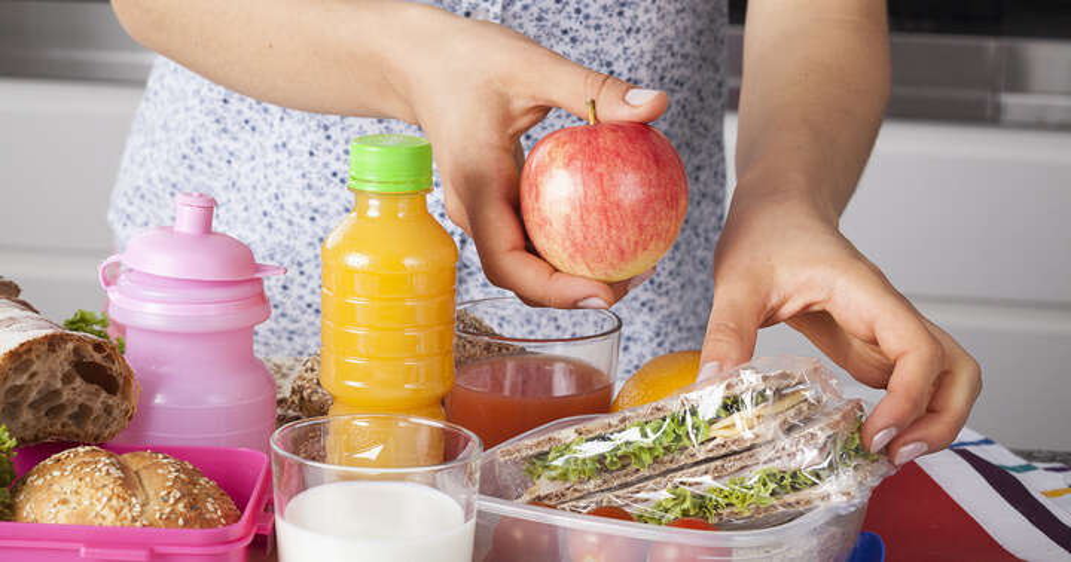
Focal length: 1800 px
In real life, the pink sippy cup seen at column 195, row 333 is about 12.6 centimeters long.
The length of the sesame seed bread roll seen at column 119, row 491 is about 10.1 centimeters.
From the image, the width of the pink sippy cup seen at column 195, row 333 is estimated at 7.2 centimeters.
